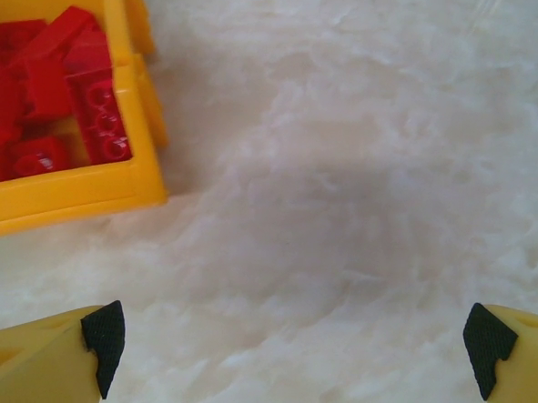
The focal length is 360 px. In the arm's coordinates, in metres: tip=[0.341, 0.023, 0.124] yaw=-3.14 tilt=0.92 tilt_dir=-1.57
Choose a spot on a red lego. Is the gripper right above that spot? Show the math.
Red lego: pixel (39, 156)
Spot straight below the gripper: (292, 346)
Error right in the picture: about -0.151 m
Error up in the picture: about 0.102 m
Picture right, in the arm's axes = (cos(yaw), sin(yaw)) = (cos(-3.14), sin(-3.14)) = (-1.000, -0.002)
Picture up, in the arm's axes = (-sin(yaw), cos(yaw)) = (0.002, -1.000)
Move = error right * picture right + error up * picture up = -0.151 * (-1.000, -0.002) + 0.102 * (0.002, -1.000) = (0.151, -0.102) m
New position = tip + move = (0.341, 0.023) + (0.151, -0.102) = (0.492, -0.079) m
Distance to move = sqrt(0.151^2 + (-0.102)^2) = 0.182 m
Lined up (within 0.02 m)? 0.182 >= 0.02, so no
